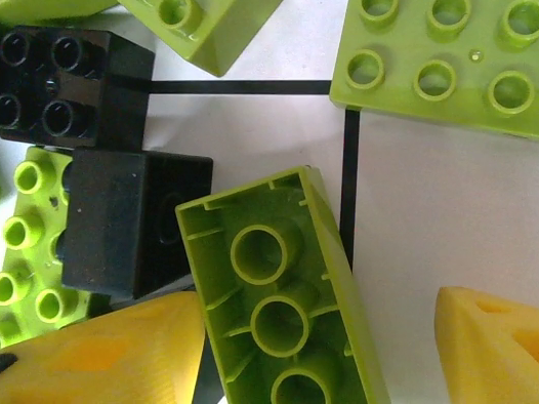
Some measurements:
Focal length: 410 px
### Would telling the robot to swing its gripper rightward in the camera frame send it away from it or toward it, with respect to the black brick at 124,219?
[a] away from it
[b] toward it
a

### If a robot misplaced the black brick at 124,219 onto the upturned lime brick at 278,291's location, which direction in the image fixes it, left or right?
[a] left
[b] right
a

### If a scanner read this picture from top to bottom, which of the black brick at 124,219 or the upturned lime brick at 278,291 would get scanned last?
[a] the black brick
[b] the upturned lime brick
b

